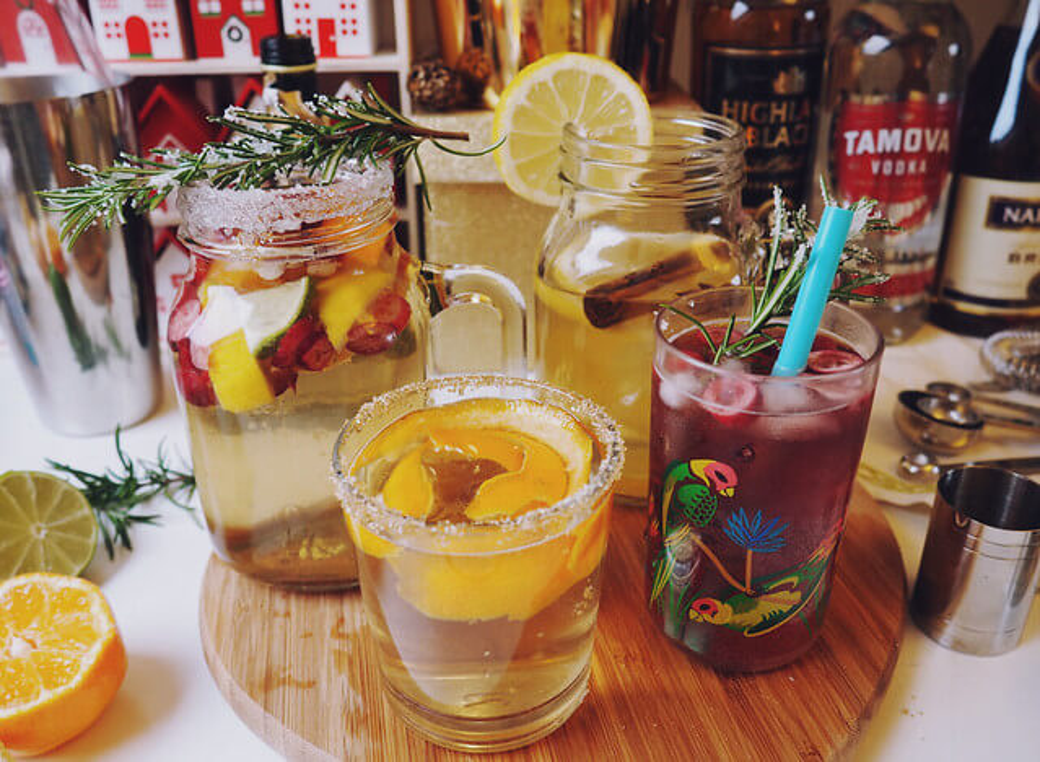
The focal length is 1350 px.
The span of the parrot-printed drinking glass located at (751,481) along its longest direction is 11.3cm.
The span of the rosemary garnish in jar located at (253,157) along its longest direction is 13.9cm.
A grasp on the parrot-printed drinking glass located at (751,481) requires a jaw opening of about 6.0cm.
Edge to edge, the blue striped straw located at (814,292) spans 0.9cm.
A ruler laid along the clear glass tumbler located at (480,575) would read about 10.8cm.
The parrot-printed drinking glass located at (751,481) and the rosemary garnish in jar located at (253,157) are 17.9cm apart.
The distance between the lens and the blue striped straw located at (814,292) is 37.9cm.
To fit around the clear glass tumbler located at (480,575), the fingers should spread 7.1cm.
